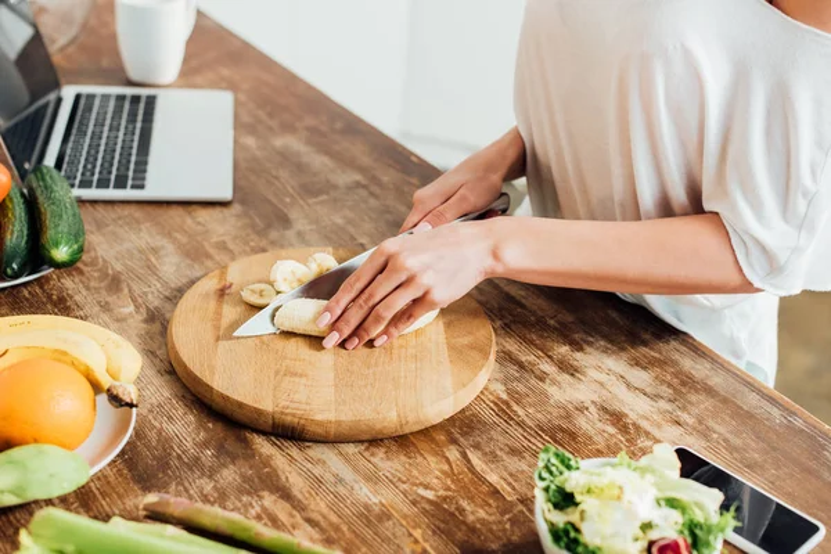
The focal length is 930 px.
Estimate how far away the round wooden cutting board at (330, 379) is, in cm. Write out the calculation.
Edges: (167, 345), (495, 345)
Actual size ≈ 39.1 cm
Size in the image = 495 − 167 = 328 px
Distance = focal length × actual size ÷ size in the image = 930 × 39.1 ÷ 328 = 110.9 cm
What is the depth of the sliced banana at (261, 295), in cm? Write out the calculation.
Edges: (240, 294), (277, 294)
Actual size ≈ 5.0 cm
Size in the image = 277 − 240 = 37 px
Distance = focal length × actual size ÷ size in the image = 930 × 5.0 ÷ 37 = 125.7 cm
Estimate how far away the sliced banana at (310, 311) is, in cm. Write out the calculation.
Edges: (276, 311), (427, 324)
Actual size ≈ 19.0 cm
Size in the image = √((427 − 276)² + (324 − 311)²) = 152 px
Distance = focal length × actual size ÷ size in the image = 930 × 19.0 ÷ 152 = 116.2 cm
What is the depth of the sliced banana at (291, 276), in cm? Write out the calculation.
Edges: (269, 276), (314, 276)
Actual size ≈ 6.1 cm
Size in the image = 314 − 269 = 45 px
Distance = focal length × actual size ÷ size in the image = 930 × 6.1 ÷ 45 = 126.1 cm
